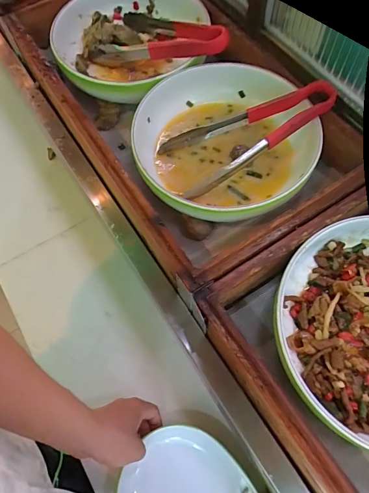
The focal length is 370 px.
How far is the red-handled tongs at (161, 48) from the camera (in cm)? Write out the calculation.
Edges: (92, 51), (229, 38)
True size: about 20.1 cm
Apparent size = sqrt((229 - 92)^2 + (51 - 38)^2) = 138 px
Depth = focal length * true size / apparent size = 370 * 20.1 / 138 = 53.9 cm
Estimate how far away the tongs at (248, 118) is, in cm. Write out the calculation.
Edges: (157, 153), (335, 90)
True size: about 24.6 cm
Apparent size = sqrt((335 - 157)^2 + (153 - 90)^2) = 189 px
Depth = focal length * true size / apparent size = 370 * 24.6 / 189 = 48.2 cm
